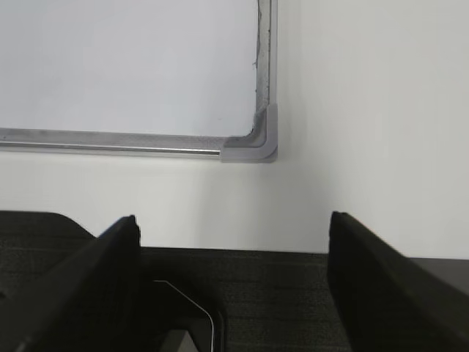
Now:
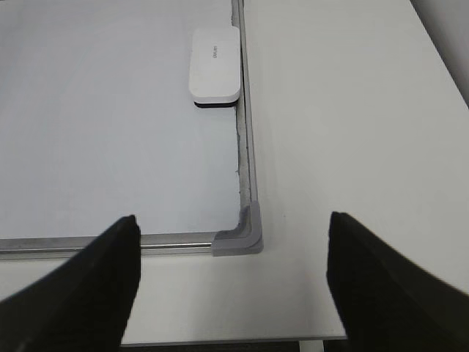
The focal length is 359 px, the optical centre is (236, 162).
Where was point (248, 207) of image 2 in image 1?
[265, 111]
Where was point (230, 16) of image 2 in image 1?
out of view
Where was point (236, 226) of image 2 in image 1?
[249, 133]
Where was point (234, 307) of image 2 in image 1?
[242, 218]
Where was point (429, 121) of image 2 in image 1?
out of view
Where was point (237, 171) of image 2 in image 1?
[254, 64]
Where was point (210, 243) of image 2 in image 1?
[219, 151]
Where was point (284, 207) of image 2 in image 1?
[307, 112]
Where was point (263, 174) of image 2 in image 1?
[286, 68]
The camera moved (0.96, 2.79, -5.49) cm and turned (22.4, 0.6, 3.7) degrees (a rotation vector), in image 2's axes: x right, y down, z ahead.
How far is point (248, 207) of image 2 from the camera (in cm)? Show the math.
Same point in image 1: (265, 111)
Lens distortion: small
With the camera's turn undone = (265, 111) rotated by (-22.4, -0.6, -3.7) degrees = (263, 252)
Disparity in y = 252 − 207 = 45 px
Pixels from centre = 252 − 162 = 90 px
Depth = (focal length × move down − pixels from centre × move ahead) ÷ disparity = (359 × 2.79 − 90 × (-5.49)) ÷ 45 = (1001.61 − (-494.1)) ÷ 45 = 1495.71 ÷ 45 = 33.2 cm
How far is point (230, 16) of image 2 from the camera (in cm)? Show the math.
Same point in image 1: out of view, so can't triangulate
Estimated depth ≈ 52.8 cm
